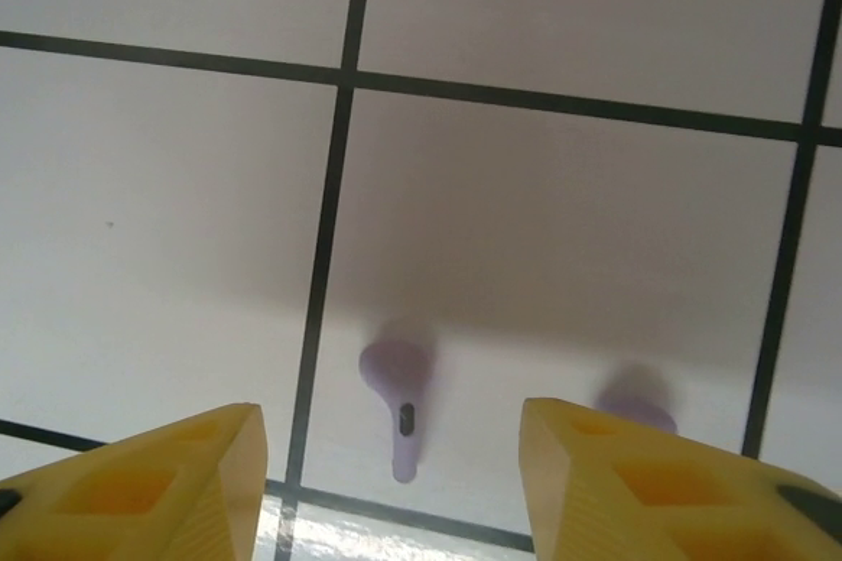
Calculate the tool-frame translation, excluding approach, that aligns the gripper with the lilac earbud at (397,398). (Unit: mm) You'd move 2 millimeters right and 24 millimeters down.
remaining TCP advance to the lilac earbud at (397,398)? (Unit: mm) 32 millimeters ahead.
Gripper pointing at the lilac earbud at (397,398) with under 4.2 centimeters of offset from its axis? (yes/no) yes
